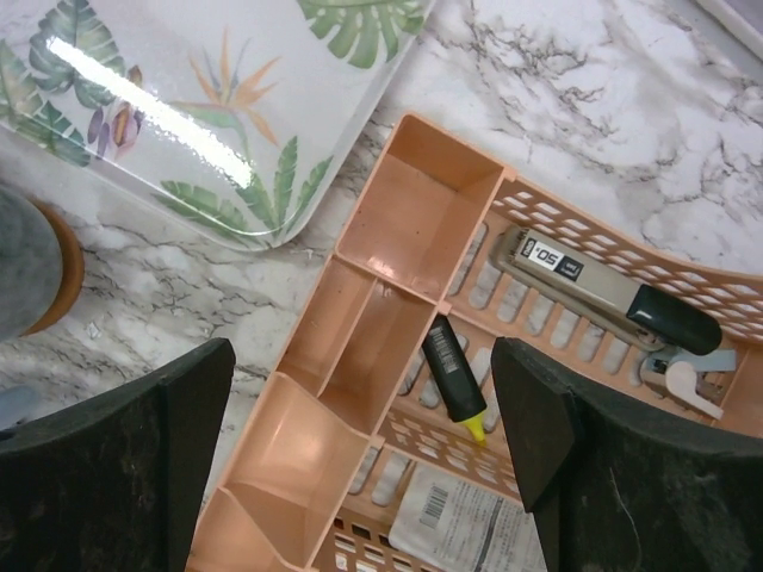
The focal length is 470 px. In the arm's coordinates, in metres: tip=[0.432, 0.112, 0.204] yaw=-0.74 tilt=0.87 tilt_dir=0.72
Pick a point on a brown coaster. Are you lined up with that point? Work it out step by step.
Brown coaster: pixel (73, 256)
Where the gripper would land if lowered straight down: (336, 310)
Gap right in the picture ≈ -0.167 m
Gap up in the picture ≈ 0.037 m
Picture right, in the arm's axes = (cos(yaw), sin(yaw)) = (cos(-0.74), sin(-0.74)) = (0.738, -0.674)
Picture up, in the arm's axes = (-sin(yaw), cos(yaw)) = (0.674, 0.738)
Move = gap right × picture right + gap up × picture up = -0.167 × (0.738, -0.674) + 0.037 × (0.674, 0.738) = (-0.098, 0.140) m
New position = tip + move = (0.432, 0.112) + (-0.098, 0.140) = (0.334, 0.252) m
Distance to move = √((-0.098)² + 0.140²) = 0.171 m
Lined up (within 0.02 m)? 0.171 ≥ 0.02, so no
